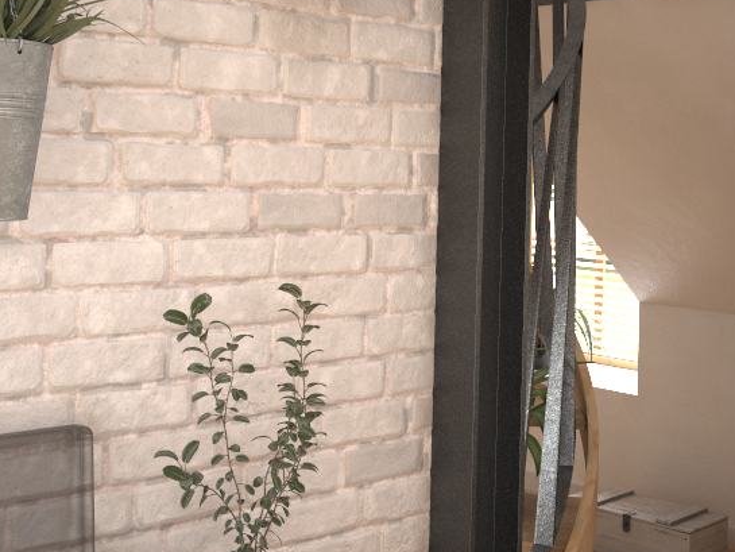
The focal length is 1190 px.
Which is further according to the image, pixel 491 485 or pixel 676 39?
pixel 676 39

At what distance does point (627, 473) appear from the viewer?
20.5 feet

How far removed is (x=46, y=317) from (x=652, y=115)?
141 inches

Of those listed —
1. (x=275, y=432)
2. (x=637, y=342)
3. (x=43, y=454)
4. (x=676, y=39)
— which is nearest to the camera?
(x=43, y=454)

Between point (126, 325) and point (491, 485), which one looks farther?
point (491, 485)

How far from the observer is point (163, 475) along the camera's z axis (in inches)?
70.2

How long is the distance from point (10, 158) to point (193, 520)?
0.74 m

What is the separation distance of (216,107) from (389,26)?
0.39m

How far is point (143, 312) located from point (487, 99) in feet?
2.53

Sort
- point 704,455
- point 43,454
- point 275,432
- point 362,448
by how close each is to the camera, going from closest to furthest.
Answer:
point 43,454
point 275,432
point 362,448
point 704,455

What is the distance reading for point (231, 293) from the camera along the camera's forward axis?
184 cm

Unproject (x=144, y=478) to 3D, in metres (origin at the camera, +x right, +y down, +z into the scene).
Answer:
(-0.32, 0.29, 1.76)

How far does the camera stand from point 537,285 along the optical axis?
2.68 metres

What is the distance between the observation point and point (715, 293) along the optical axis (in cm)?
569

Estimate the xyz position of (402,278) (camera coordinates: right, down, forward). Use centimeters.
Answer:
(6, 0, 209)

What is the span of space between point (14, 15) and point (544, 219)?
5.32ft

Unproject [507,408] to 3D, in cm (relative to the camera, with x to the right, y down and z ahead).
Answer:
(25, 23, 221)

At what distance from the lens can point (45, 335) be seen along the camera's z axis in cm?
163

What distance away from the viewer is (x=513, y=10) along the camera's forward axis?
2148mm

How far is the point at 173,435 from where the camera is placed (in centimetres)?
179

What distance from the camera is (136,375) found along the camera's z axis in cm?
173

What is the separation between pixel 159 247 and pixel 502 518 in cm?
87

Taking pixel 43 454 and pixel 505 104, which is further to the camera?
pixel 505 104
